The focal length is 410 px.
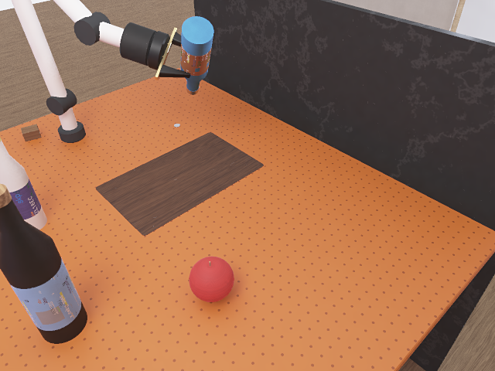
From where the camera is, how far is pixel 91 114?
125.8 cm

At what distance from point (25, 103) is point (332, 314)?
9.392ft

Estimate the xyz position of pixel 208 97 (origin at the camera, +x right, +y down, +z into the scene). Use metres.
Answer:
(-0.127, -0.288, 1.337)

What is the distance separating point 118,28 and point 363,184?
25.55 inches

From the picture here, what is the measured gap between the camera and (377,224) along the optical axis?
884 millimetres

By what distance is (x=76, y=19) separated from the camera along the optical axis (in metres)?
0.843

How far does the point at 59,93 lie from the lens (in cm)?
105.9

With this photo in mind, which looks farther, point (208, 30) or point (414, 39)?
point (414, 39)

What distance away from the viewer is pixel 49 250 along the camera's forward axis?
58.5cm

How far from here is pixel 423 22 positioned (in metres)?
3.557

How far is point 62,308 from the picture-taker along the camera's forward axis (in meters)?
0.639

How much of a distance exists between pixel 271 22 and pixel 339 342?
0.915m

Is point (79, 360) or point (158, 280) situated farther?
point (158, 280)

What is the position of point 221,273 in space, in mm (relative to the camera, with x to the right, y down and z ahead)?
(-44, 152, 703)

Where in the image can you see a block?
(31, 132)

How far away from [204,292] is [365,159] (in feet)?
2.235

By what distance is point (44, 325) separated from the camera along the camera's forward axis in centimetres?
64.4

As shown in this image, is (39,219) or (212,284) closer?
(212,284)
